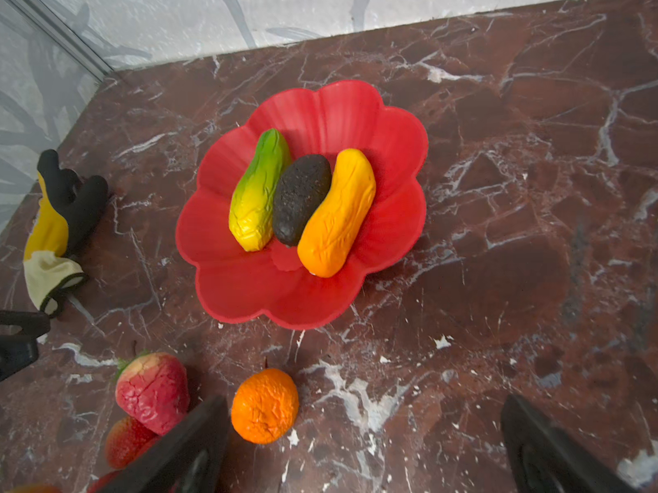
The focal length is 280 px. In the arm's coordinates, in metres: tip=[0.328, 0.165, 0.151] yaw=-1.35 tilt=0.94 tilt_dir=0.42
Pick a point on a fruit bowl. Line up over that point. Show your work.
Fruit bowl: pixel (340, 117)
Spot straight below the gripper: (408, 397)
Error right in the image ~ -0.049 m
Error up in the image ~ 0.263 m
Image right, in the arm's axes = (cos(yaw), sin(yaw)) = (cos(-1.35), sin(-1.35)) = (0.219, -0.976)
Image up, in the arm's axes = (-sin(yaw), cos(yaw)) = (0.976, 0.219)
Move = error right * image right + error up * image up = -0.049 * (0.219, -0.976) + 0.263 * (0.976, 0.219) = (0.246, 0.105) m
New position = tip + move = (0.328, 0.165) + (0.246, 0.105) = (0.574, 0.270) m
Distance to move = sqrt(0.246**2 + 0.105**2) = 0.267 m
Already lined up (within 0.02 m)? 0.267 >= 0.02, so no
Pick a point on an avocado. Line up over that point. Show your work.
Avocado: pixel (304, 182)
Spot straight below the gripper: (408, 397)
Error right in the image ~ -0.078 m
Error up in the image ~ 0.173 m
Image right, in the arm's axes = (cos(yaw), sin(yaw)) = (cos(-1.35), sin(-1.35)) = (0.219, -0.976)
Image up, in the arm's axes = (-sin(yaw), cos(yaw)) = (0.976, 0.219)
Move = error right * image right + error up * image up = -0.078 * (0.219, -0.976) + 0.173 * (0.976, 0.219) = (0.152, 0.114) m
New position = tip + move = (0.328, 0.165) + (0.152, 0.114) = (0.480, 0.279) m
Distance to move = sqrt(0.152**2 + 0.114**2) = 0.190 m
Already lined up (within 0.02 m)? 0.190 >= 0.02, so no
